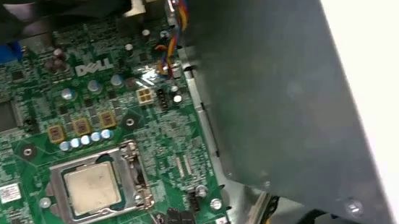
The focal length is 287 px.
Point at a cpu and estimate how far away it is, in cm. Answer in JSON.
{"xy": [91, 189], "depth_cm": 20.1}
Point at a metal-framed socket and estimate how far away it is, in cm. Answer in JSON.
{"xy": [136, 174], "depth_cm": 21.0}
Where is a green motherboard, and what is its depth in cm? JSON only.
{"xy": [23, 97], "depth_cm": 20.7}
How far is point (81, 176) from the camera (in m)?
0.201
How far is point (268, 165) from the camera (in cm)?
14.4
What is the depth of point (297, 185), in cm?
12.0
